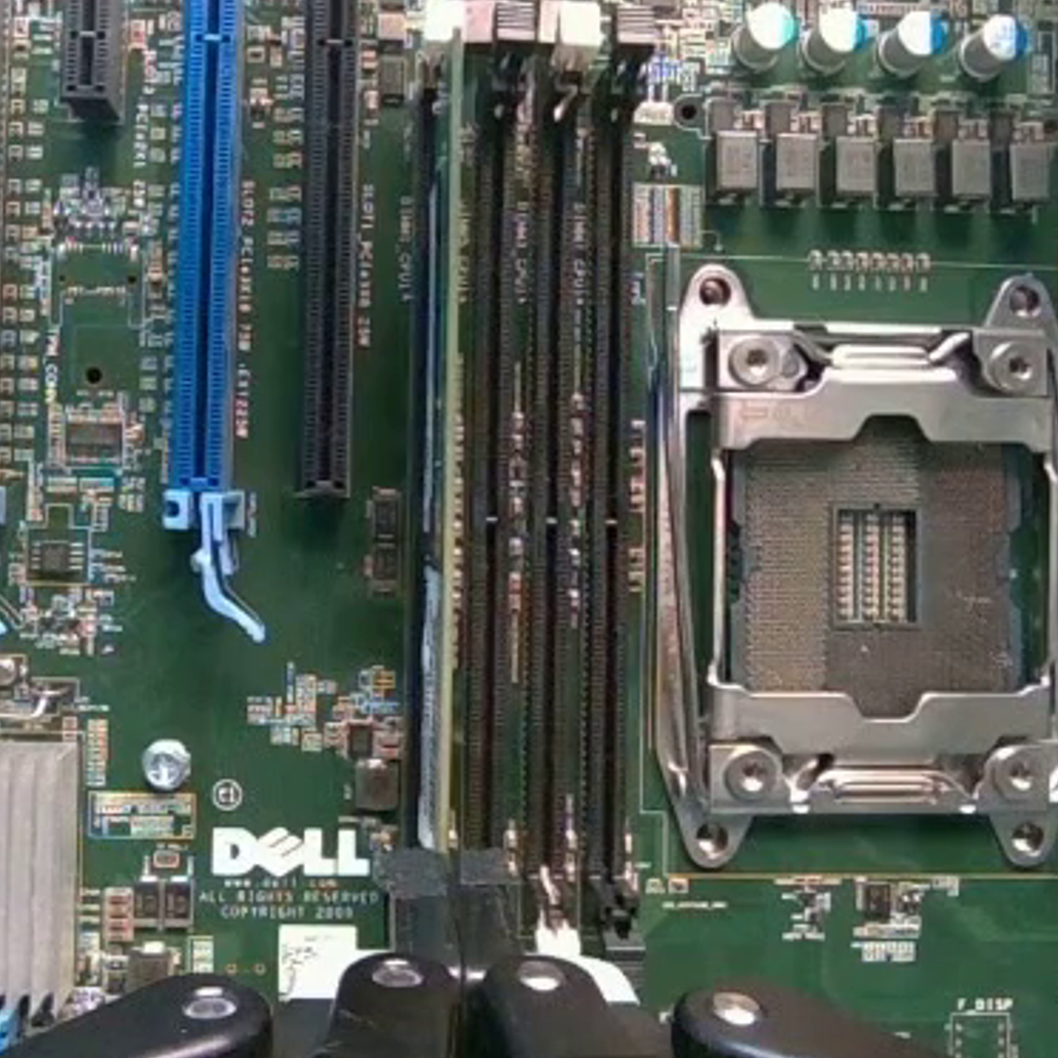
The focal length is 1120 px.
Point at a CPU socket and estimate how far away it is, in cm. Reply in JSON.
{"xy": [871, 561], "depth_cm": 19.4}
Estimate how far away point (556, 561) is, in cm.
19.2
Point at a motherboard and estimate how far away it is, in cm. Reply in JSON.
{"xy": [277, 348], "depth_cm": 19.4}
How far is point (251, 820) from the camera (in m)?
0.190
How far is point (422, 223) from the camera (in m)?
0.195
